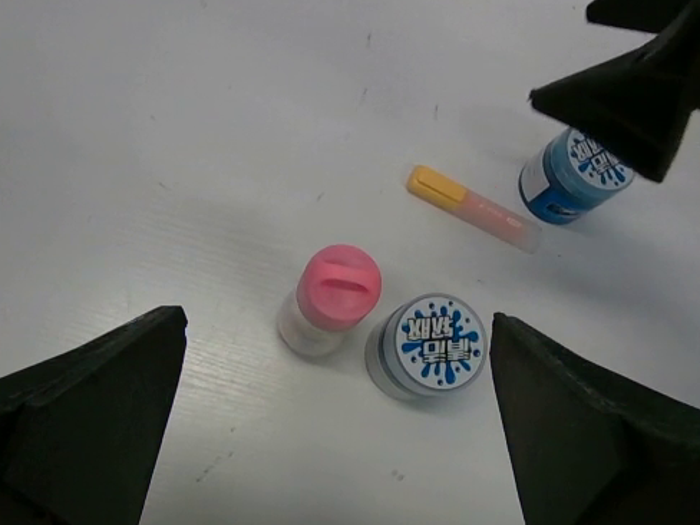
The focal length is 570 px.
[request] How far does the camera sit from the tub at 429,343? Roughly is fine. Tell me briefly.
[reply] The tub at 429,343 sits 14 in from the camera.
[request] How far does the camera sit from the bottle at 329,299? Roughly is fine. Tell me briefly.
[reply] The bottle at 329,299 sits 11 in from the camera.
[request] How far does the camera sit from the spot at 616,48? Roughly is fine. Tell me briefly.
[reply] The spot at 616,48 sits 22 in from the camera.
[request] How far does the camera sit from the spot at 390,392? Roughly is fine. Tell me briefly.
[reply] The spot at 390,392 sits 15 in from the camera.
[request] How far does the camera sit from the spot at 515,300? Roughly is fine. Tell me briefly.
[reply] The spot at 515,300 sits 18 in from the camera.
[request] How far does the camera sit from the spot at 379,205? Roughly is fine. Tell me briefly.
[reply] The spot at 379,205 sits 18 in from the camera.
